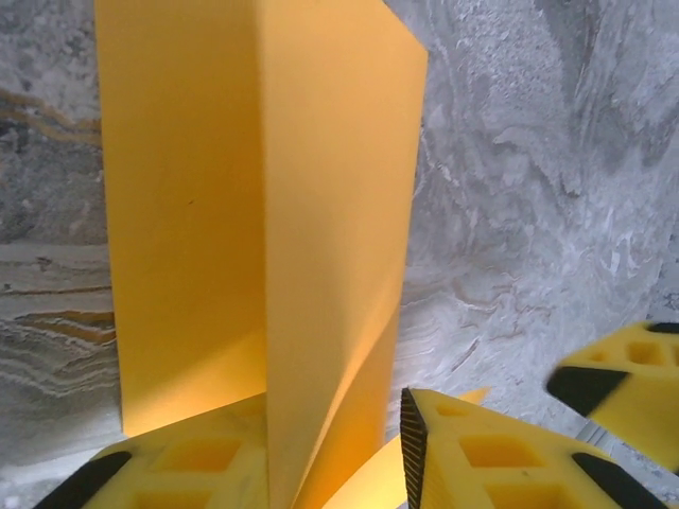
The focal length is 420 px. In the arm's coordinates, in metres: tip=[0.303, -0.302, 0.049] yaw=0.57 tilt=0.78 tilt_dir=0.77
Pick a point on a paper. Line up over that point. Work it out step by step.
Paper: pixel (181, 213)
Spot straight below the gripper: (278, 362)
Gap right in the picture ≈ -0.020 m
Gap up in the picture ≈ 0.043 m
Picture right, in the arm's axes = (cos(yaw), sin(yaw)) = (cos(0.57), sin(0.57)) = (0.842, 0.540)
Picture up, in the arm's axes = (-sin(yaw), cos(yaw)) = (-0.540, 0.842)
Move = gap right × picture right + gap up × picture up = -0.020 × (0.842, 0.540) + 0.043 × (-0.540, 0.842) = (-0.040, 0.025) m
New position = tip + move = (0.303, -0.302) + (-0.040, 0.025) = (0.263, -0.277) m
Length of the move = √((-0.040)² + 0.025²) = 0.047 m
Lined up already (within 0.02 m)? 0.047 ≥ 0.02, so no
